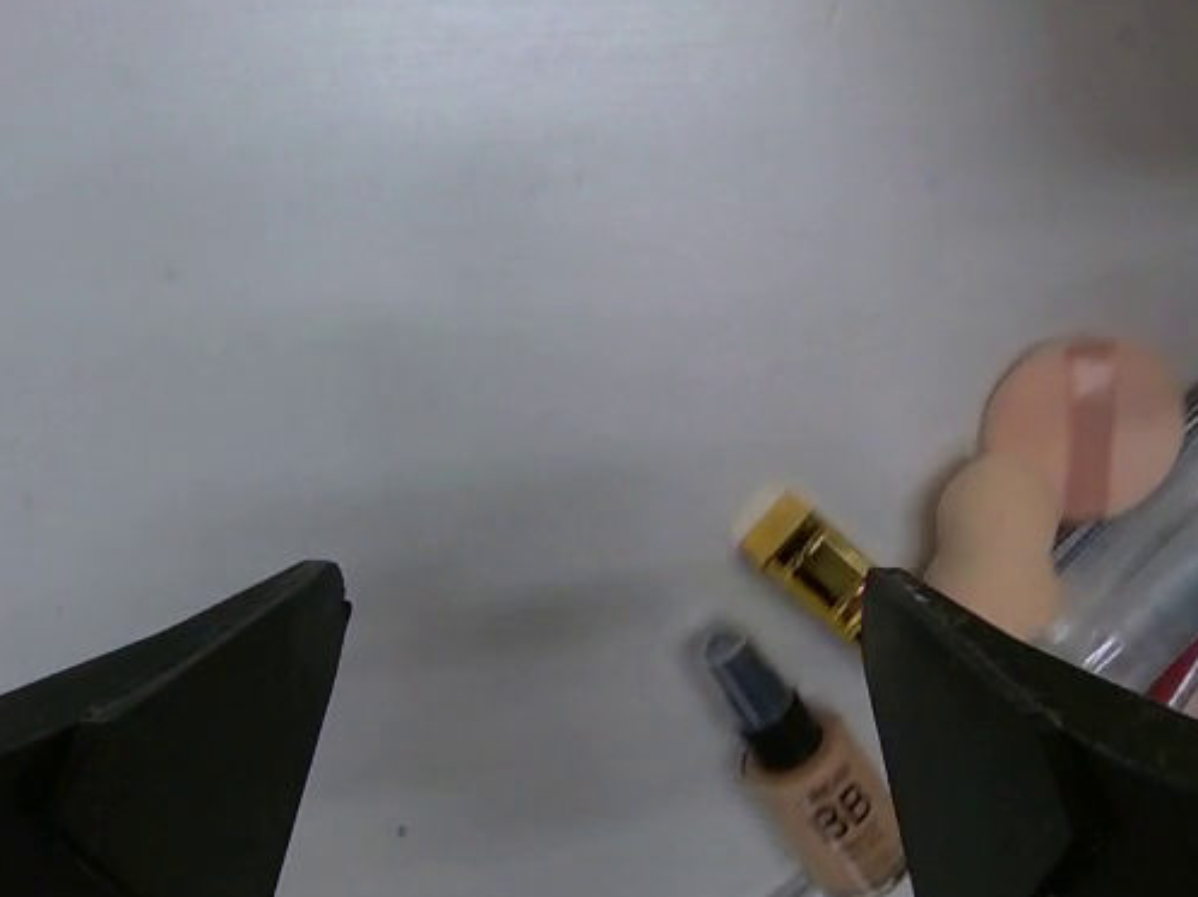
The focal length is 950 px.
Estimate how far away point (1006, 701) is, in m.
0.09
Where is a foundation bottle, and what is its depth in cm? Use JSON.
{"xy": [807, 770], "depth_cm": 27.9}
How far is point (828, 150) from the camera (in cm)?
26.6
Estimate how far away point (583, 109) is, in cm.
25.3
